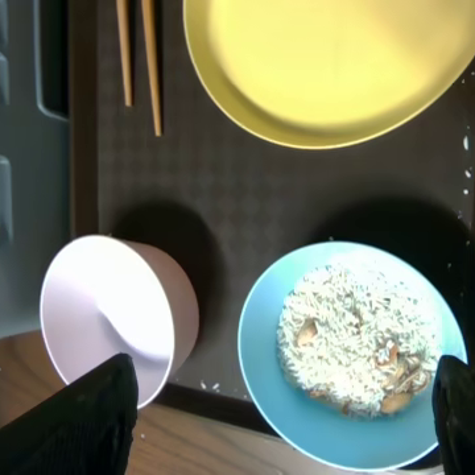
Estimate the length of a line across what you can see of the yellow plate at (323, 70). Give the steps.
Actual size ≈ 15.4 cm
Opposite edges: (198, 74), (459, 74)
Size in the image = 459 - 198 = 261 px
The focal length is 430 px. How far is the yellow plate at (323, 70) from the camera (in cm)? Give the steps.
Depth = focal length · actual size / size in the image = 430 · 15.4 / 261 = 25.4 cm
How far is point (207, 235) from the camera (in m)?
0.300
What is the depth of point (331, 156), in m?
0.260
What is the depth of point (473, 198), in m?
0.231
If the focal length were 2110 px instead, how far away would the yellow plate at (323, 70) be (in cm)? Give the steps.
Depth = focal length · actual size / size in the image = 2110 · 15.4 / 261 = 124.5 cm
